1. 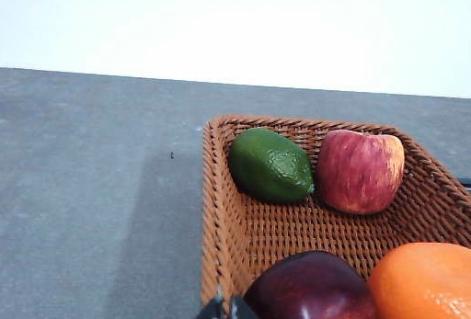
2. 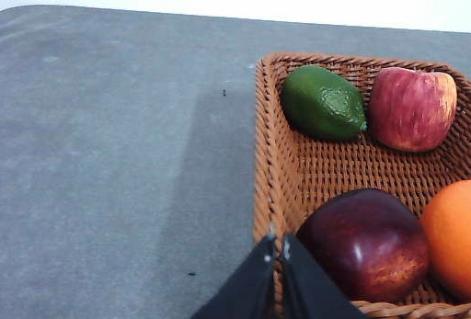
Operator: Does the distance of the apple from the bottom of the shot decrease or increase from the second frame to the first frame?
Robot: decrease
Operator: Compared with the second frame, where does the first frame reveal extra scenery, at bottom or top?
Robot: top
